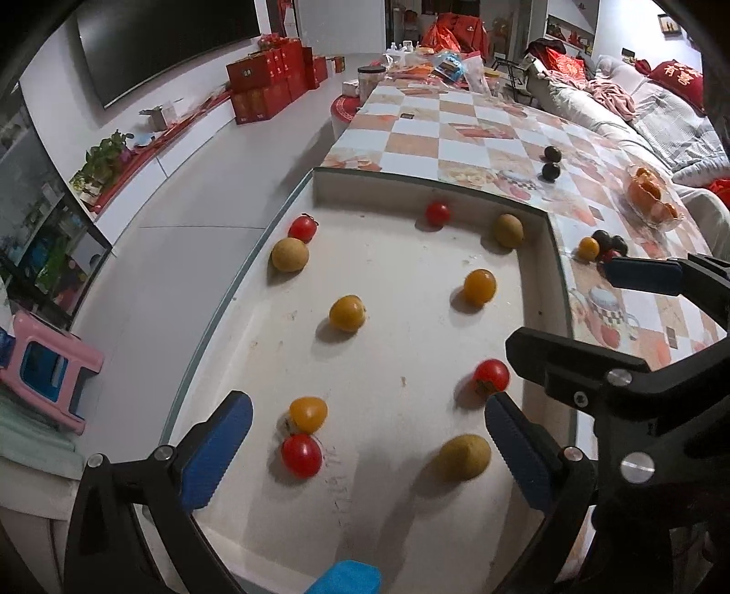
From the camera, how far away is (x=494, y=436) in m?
0.092

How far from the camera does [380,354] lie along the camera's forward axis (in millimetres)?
168

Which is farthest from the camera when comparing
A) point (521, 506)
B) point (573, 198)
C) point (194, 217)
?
point (194, 217)

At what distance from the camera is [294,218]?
0.703 ft

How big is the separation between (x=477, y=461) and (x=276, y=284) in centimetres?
17.4

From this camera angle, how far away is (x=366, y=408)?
0.496ft

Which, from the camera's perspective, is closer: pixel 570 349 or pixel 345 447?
pixel 570 349

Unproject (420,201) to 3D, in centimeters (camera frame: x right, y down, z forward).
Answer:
(4.4, -9.3, 22.0)

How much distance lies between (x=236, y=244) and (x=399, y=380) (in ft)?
3.448

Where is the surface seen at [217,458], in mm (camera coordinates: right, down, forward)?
(-49, 48, 74)

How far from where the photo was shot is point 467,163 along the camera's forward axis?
0.286 meters

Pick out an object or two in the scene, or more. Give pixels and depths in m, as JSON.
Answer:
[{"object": "shallow white cardboard tray", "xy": [429, 185], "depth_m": 0.209}]

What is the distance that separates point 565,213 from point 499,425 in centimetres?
27.8

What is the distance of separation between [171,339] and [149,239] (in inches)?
26.54

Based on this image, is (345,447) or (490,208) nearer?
(345,447)

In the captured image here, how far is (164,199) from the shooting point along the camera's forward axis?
122.8cm

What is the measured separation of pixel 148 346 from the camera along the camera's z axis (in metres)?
0.801

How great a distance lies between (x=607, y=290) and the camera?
0.633 feet
